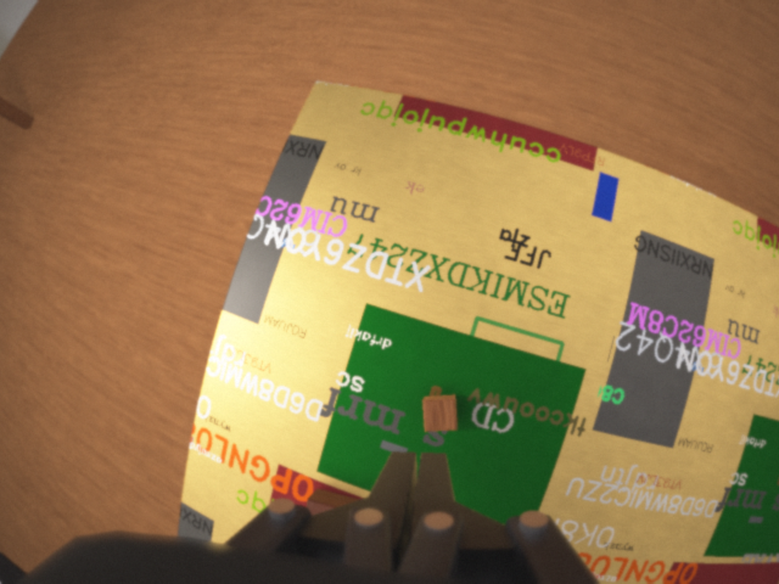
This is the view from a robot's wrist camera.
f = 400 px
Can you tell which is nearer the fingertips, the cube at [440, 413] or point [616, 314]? the cube at [440, 413]
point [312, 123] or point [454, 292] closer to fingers point [454, 292]
